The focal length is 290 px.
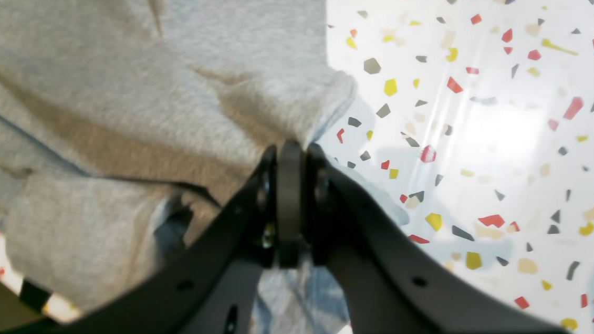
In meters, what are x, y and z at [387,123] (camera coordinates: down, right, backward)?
(-0.034, 0.071, -0.225)

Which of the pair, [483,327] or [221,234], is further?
[221,234]

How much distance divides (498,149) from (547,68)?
0.078 metres

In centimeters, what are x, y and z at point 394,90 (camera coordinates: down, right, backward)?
(-6.1, 7.7, -22.9)

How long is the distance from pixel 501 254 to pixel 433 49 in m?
0.166

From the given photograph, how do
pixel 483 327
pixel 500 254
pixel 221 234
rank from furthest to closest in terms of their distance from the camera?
1. pixel 500 254
2. pixel 221 234
3. pixel 483 327

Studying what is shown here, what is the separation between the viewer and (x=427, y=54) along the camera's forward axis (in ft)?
0.761

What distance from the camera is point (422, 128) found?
0.738 feet

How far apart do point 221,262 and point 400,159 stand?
189 mm

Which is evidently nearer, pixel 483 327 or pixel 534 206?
pixel 483 327

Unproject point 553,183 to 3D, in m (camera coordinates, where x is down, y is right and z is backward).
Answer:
(0.012, 0.193, -0.212)

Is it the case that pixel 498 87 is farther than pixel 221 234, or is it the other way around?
pixel 498 87

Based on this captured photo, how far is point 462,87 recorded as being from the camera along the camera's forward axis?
22.8 centimetres

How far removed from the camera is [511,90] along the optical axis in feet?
0.739

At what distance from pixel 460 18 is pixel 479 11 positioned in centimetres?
1.8

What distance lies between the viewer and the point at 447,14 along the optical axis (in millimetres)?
237

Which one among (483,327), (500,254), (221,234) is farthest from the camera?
(500,254)

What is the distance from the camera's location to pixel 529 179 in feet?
0.703

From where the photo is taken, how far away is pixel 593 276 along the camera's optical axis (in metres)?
0.199

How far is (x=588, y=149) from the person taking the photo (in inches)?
8.39

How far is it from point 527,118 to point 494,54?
5.7 cm

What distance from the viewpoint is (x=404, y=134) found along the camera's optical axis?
224 mm
